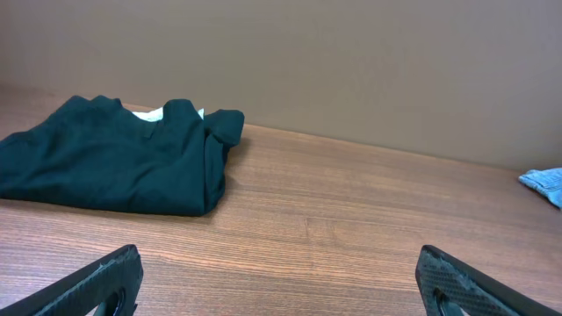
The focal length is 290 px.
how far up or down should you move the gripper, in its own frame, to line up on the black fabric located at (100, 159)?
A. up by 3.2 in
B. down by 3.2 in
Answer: B.
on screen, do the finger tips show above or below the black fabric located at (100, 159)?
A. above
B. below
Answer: B.
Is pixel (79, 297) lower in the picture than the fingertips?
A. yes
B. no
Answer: A.
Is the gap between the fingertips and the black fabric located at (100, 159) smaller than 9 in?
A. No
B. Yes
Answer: A.
